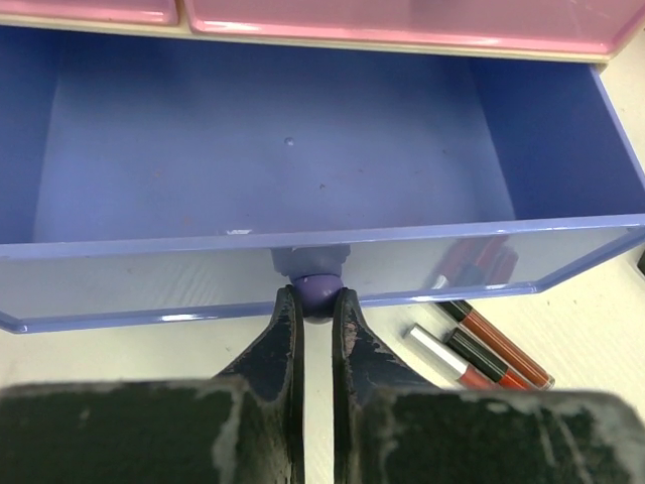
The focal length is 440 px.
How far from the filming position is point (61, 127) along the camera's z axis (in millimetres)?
189

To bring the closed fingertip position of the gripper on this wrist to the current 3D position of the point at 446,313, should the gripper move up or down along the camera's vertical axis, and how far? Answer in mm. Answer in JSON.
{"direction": "down", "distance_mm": 26}

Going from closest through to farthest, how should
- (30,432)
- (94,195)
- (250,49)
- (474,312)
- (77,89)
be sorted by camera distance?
(30,432), (94,195), (77,89), (250,49), (474,312)

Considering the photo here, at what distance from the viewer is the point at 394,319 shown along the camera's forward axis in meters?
0.27

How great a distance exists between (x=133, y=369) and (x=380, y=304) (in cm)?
15.1

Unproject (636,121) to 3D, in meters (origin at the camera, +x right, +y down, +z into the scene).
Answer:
(0.277, -0.106, 0.376)

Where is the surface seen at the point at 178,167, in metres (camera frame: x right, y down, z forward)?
(-0.062, -0.032, 0.188)

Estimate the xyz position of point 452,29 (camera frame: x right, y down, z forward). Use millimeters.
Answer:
(43, -71, 144)

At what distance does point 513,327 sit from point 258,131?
0.671 ft

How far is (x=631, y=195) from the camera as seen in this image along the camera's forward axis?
14.4 centimetres

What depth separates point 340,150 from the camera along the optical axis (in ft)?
0.66

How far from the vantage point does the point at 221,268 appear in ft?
0.41

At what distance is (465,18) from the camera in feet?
0.46

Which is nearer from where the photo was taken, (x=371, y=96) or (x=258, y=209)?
(x=258, y=209)

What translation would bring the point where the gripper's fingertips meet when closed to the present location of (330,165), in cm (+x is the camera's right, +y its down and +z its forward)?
(0.3, -5.3, 4.8)

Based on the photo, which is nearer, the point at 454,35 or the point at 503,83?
the point at 454,35

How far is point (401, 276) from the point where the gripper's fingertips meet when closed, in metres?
0.03

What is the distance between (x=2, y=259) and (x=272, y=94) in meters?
0.14

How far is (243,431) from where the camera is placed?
0.111 ft

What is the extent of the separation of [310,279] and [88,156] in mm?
117

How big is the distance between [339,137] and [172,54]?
92 millimetres

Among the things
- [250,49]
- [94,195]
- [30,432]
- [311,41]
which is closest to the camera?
[30,432]

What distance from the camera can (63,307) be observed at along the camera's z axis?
0.461ft

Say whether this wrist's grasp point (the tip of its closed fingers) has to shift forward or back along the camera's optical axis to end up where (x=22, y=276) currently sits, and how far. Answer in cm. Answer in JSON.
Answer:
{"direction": "back", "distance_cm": 3.4}

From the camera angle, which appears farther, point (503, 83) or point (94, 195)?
point (503, 83)

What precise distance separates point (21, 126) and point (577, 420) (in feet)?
0.65

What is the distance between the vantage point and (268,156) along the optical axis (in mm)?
195
